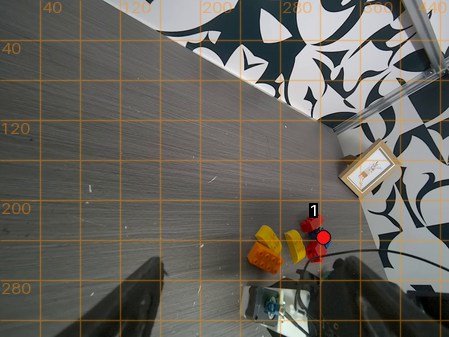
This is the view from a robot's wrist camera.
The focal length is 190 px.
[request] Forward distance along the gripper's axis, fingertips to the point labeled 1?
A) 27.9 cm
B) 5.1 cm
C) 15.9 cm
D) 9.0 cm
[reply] A
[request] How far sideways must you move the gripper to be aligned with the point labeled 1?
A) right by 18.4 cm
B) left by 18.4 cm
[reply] A
